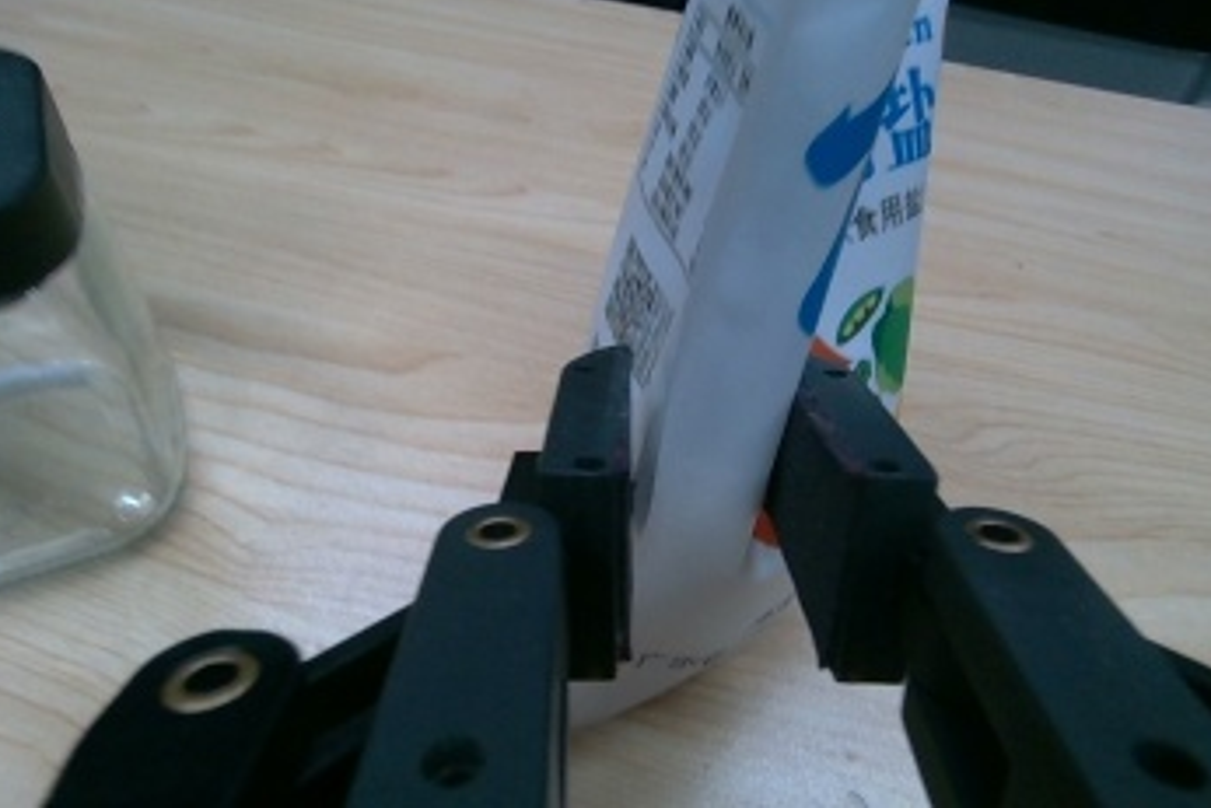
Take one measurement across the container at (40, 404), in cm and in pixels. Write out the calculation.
Actual size ~ 9.7 cm
Edge pixels: (41, 568), (42, 78)
Size in pixels = sqrt((42 - 41)**2 + (568 - 78)**2) = 490 px
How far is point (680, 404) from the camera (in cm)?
8.4
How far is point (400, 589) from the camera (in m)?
0.162
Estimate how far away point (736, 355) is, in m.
0.081
